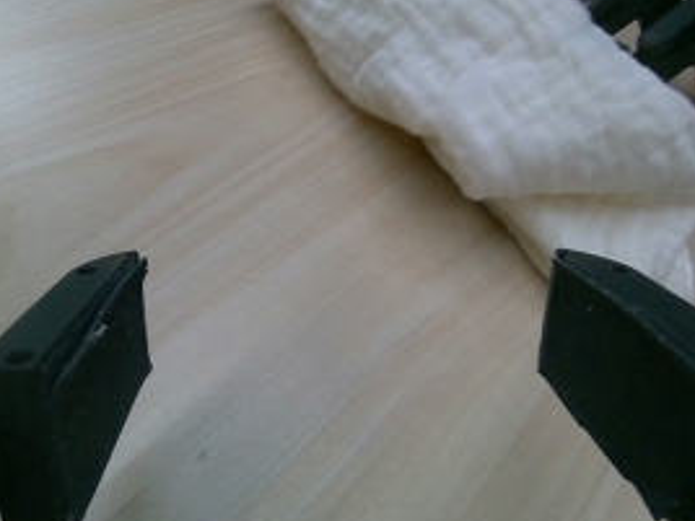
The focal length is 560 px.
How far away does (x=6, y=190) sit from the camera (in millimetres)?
161

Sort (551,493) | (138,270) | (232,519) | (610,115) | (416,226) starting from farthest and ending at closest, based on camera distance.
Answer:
(416,226), (610,115), (551,493), (232,519), (138,270)

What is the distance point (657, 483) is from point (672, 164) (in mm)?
126

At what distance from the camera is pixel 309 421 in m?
0.147

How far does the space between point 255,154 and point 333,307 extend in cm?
6.7

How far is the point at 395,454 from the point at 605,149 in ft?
0.361

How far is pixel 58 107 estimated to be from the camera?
188 mm

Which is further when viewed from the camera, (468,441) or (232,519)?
(468,441)

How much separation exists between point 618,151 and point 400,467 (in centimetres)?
11.3

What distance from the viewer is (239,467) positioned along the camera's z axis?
13.5 cm

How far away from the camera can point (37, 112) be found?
0.184m

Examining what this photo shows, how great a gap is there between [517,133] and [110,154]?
133 millimetres

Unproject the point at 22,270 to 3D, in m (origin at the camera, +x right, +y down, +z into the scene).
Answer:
(-0.090, 0.003, 0.148)

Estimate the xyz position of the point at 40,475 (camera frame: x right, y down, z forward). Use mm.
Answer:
(-36, 25, 62)

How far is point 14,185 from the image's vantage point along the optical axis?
0.163 m

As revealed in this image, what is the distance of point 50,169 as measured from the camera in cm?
17.1

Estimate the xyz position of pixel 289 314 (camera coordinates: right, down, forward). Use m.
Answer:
(-0.017, 0.016, 0.164)

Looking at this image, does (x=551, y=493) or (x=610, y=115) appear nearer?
(x=551, y=493)

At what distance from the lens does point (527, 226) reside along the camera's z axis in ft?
0.653

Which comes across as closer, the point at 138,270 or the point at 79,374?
the point at 79,374

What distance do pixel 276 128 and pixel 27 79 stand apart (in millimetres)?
92

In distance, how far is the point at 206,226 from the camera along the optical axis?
174 millimetres

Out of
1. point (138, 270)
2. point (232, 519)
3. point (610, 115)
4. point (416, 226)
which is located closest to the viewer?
point (138, 270)
